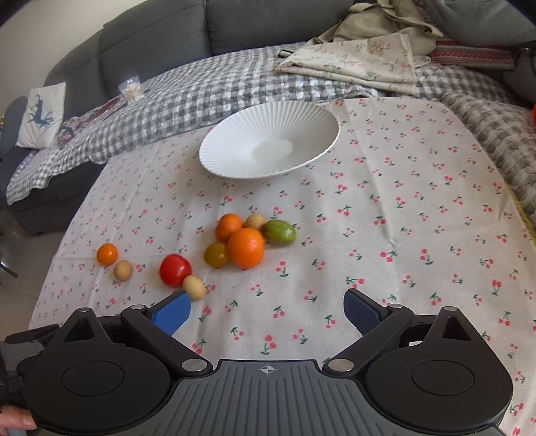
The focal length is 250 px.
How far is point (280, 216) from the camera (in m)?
0.300
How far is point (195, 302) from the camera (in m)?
0.256
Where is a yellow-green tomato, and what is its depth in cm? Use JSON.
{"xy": [214, 256], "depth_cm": 26.6}
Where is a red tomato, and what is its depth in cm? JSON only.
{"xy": [176, 268], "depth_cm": 25.7}
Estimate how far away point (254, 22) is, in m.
0.667
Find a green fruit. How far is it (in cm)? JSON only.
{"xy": [280, 232], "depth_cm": 26.1}
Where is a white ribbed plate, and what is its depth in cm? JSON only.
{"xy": [267, 140], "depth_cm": 39.7}
